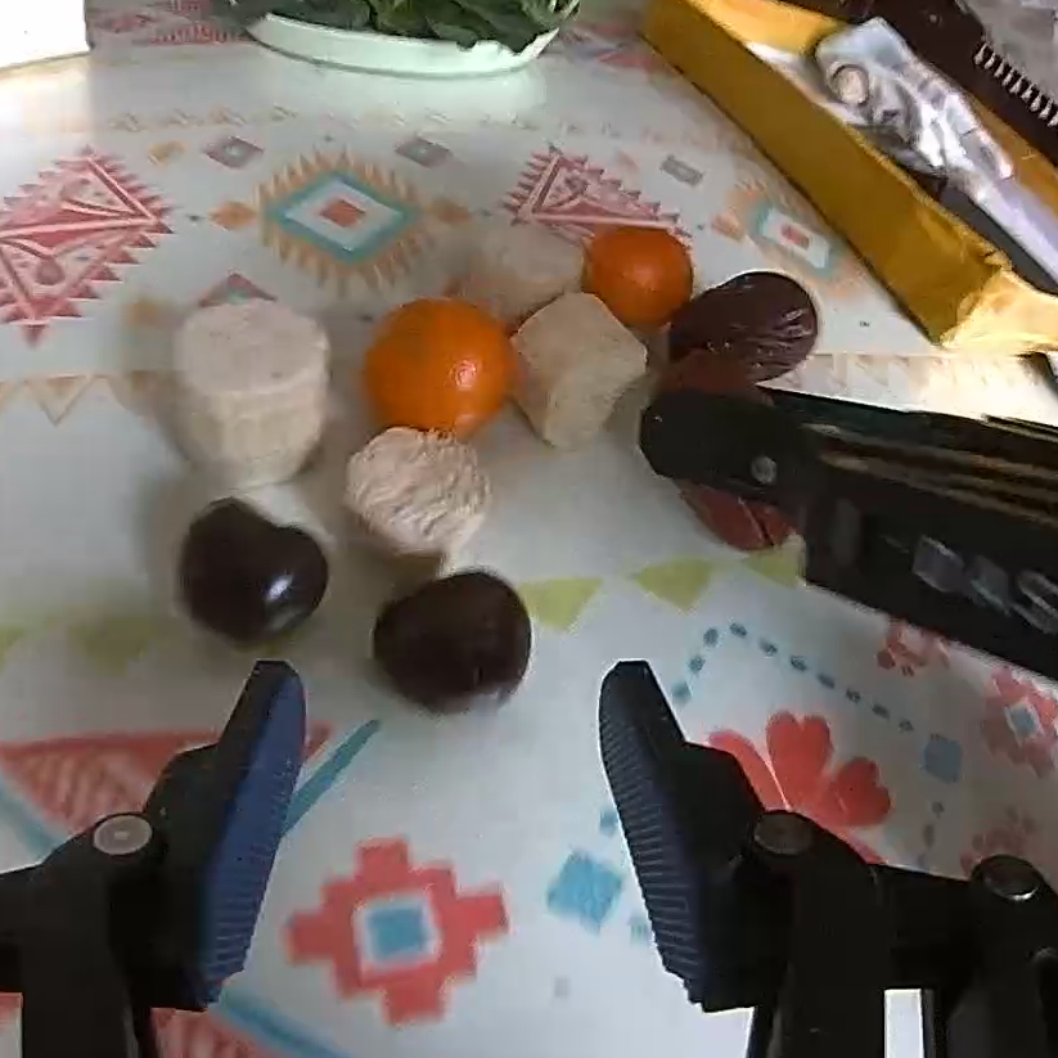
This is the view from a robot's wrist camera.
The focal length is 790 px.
If the dark round fruit seen at [453, 644] were pushed to the yellow box seen at [939, 268], would it move closer to the viewer or farther from the viewer? Answer: farther
To bring the dark round fruit seen at [453, 644] to the yellow box seen at [939, 268], is the motion to the right or to the left in the image? Answer: right
Starting at the yellow box seen at [939, 268] in the picture, would you move down or up to reach the dark round fruit seen at [453, 644]? Answer: down
